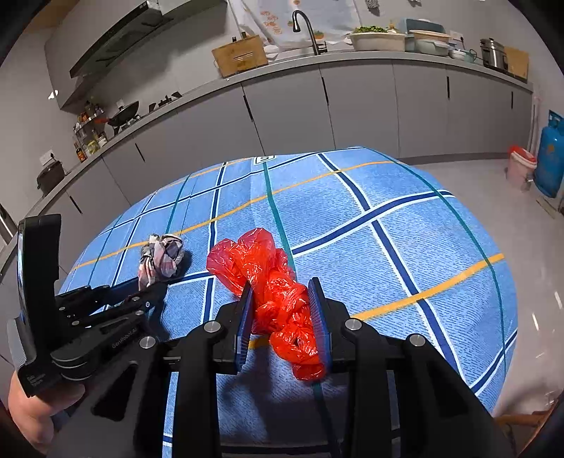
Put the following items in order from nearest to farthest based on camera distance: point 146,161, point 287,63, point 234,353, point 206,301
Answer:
point 234,353
point 206,301
point 287,63
point 146,161

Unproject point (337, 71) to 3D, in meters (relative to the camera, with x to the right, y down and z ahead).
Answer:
(0.311, -0.843, 0.891)

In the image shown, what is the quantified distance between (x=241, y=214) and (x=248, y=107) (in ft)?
3.49

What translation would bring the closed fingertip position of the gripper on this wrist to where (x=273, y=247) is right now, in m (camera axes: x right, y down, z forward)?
(-0.005, -0.026, 0.007)

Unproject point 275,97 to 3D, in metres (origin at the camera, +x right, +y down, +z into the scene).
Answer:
(-0.021, -0.725, 1.018)

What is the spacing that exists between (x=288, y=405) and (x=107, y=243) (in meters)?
0.38

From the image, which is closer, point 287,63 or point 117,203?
point 287,63

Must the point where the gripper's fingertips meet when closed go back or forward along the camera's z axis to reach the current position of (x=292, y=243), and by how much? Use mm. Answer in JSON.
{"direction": "forward", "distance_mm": 67}

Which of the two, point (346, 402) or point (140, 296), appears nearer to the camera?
point (346, 402)

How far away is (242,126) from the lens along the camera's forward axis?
1145mm

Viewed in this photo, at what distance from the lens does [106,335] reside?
0.09m

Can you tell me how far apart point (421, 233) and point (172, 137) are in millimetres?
1428

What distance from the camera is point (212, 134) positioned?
46.38 inches

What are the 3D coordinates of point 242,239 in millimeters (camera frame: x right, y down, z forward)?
(-24, 5, 143)

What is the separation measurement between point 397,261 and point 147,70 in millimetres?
2172

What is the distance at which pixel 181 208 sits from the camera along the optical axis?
308 millimetres

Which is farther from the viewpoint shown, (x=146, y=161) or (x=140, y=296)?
(x=146, y=161)

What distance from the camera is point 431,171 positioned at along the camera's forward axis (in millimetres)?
1149

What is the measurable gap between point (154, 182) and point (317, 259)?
1.62 m

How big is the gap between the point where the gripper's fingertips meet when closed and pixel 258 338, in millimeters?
41

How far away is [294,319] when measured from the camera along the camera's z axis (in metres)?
0.10

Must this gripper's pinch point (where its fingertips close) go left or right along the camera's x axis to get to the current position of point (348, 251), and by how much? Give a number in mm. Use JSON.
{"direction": "right", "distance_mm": 54}

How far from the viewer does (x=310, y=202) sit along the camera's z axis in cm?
21.8

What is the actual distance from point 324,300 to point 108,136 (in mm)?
2561

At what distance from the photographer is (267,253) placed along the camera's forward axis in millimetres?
130

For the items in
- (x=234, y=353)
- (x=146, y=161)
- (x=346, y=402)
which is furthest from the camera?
(x=146, y=161)

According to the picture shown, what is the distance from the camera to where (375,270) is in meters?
0.14
